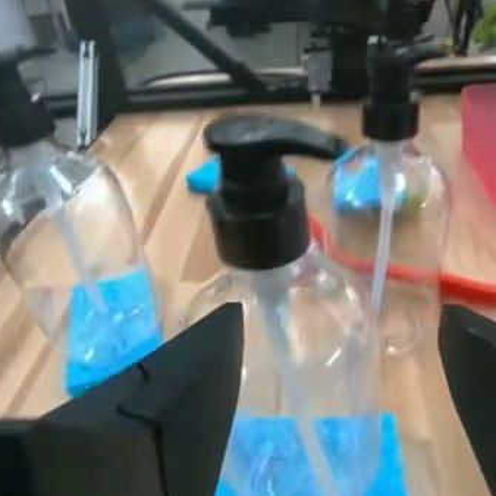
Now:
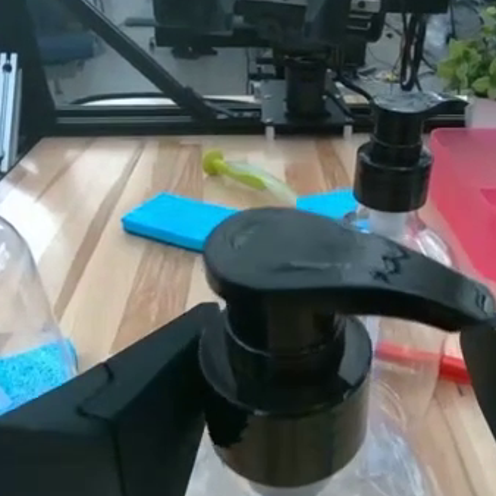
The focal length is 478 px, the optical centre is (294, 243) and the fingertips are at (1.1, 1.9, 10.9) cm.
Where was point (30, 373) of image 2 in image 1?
[120, 293]
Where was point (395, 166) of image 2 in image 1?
[391, 103]
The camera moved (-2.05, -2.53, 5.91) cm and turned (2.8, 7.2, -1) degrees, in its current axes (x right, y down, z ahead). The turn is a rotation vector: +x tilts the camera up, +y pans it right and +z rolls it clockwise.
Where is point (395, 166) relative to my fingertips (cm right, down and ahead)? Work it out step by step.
Same point in image 1: (391, 103)
Lens distortion: small
Corrected for the turn = (391, 103) rotated by (-2.8, -7.2, 1) degrees = (331, 131)
Disparity in x = 331 − 395 = -64 px
Pixels from centre = 331 − 294 = 37 px
Depth = (focal length × move right − pixels from centre × move ahead) ÷ disparity = (478 × (-2.05) − 37 × 5.91) ÷ (-64) = (-979.9 − 218.67) ÷ (-64) = -1198.57 ÷ (-64) = 18.7 cm
Right of the camera = (x − centre x) × depth ÷ focal length = (395 − 294) × 18.7 ÷ 478 = 4.0 cm
Down from the camera = (y − centre y) × depth ÷ focal length = (166 − 243) × 18.7 ÷ 478 = -3.0 cm
Offset = (right, down, depth) − fingertips = (4.0, -3.0, 18.7) − (1.1, 1.9, 10.9) = (2.9, -4.9, 7.8) cm
Between the fingers? no
